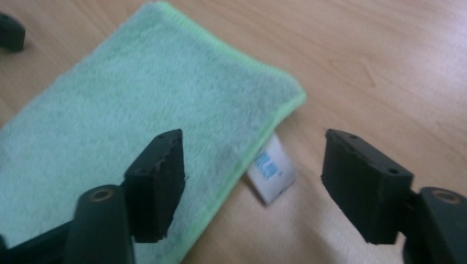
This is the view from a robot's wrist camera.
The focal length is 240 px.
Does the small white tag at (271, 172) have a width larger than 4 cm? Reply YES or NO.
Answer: NO
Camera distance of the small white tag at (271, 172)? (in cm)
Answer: 11.6 cm.
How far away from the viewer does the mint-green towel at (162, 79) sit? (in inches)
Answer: Close to 5.7 in.
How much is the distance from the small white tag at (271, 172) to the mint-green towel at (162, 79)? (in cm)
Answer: It's about 8.6 cm.
